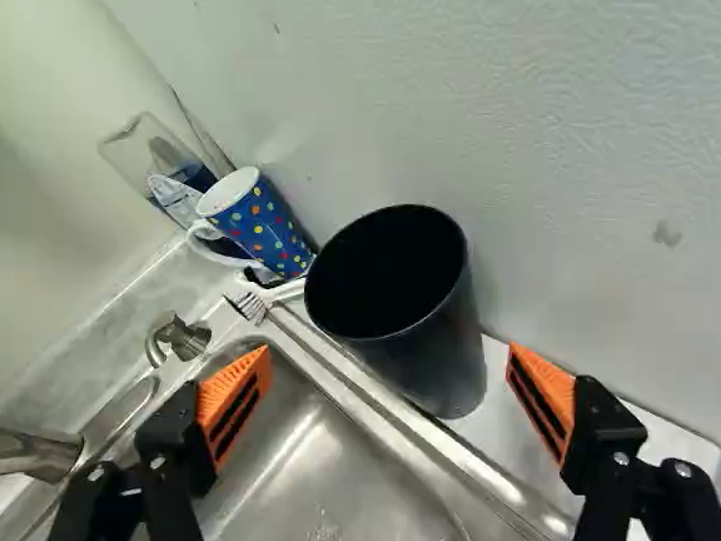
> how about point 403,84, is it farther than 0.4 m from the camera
No.
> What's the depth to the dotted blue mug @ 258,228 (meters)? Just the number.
0.383
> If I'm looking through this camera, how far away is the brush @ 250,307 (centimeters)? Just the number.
40.1
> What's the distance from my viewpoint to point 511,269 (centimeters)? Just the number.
19.2
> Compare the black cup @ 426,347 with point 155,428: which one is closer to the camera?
point 155,428
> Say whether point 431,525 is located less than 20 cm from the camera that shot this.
No.
